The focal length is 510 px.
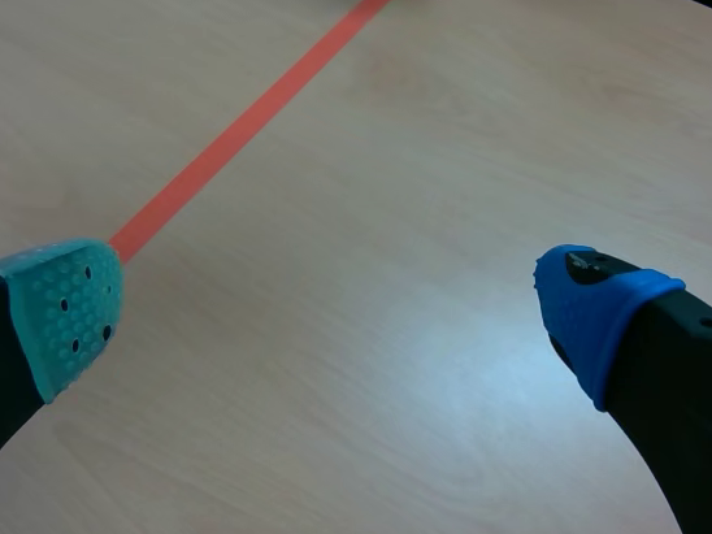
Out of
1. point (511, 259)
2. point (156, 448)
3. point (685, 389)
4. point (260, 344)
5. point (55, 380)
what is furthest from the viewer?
point (511, 259)

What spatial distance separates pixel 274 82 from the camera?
1.306ft

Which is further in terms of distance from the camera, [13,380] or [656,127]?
[656,127]

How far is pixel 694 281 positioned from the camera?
1.164ft

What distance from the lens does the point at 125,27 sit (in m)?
0.41

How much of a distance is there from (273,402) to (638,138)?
358 millimetres

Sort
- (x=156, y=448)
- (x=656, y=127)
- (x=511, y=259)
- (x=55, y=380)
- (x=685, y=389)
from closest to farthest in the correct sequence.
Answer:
1. (x=685, y=389)
2. (x=55, y=380)
3. (x=156, y=448)
4. (x=511, y=259)
5. (x=656, y=127)

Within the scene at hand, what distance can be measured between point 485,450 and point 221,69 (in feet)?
1.10

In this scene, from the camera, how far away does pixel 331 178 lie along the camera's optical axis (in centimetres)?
36.3

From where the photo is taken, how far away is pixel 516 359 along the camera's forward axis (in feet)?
1.04

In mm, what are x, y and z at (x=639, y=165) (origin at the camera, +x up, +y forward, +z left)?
(82, 397, -230)

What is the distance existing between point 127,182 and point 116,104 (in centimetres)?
7.3

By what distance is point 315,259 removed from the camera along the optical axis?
13.13 inches

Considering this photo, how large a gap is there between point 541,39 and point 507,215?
0.20 m

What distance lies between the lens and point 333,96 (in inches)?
15.64

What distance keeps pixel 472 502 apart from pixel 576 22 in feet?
1.43

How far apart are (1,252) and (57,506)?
0.15 m

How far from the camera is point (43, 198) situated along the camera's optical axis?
33.4 cm

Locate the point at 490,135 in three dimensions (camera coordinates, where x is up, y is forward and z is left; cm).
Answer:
(10.4, 39.6, -10.7)

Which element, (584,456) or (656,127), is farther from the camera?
(656,127)

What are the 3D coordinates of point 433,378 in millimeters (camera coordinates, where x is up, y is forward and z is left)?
(-67, 307, -47)

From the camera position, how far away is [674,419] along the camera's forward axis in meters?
0.07

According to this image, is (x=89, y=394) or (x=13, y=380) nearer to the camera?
(x=13, y=380)
